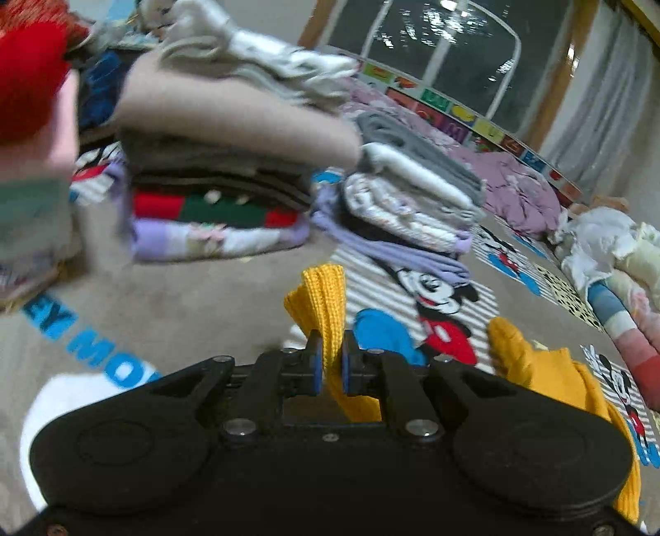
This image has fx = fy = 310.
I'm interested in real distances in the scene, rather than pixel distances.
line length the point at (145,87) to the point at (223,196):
5.5 inches.
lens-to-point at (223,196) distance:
11.4 inches.
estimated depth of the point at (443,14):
47.5 inches.
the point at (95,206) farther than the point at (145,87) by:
4.8 inches.
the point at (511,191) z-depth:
51.7 inches.
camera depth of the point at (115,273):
9.2 inches.
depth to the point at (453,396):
2.7 inches.
